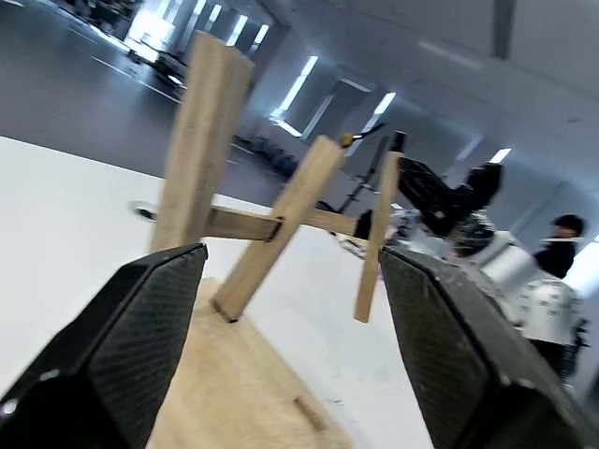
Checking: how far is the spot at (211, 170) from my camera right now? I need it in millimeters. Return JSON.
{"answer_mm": 183}

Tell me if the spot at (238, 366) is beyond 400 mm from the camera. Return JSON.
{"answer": false}

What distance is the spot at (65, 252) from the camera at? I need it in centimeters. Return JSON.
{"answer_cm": 28.2}

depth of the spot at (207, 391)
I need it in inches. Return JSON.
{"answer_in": 8.7}

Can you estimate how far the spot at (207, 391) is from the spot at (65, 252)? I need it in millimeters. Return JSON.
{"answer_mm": 202}

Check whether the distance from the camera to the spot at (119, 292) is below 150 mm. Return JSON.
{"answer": true}

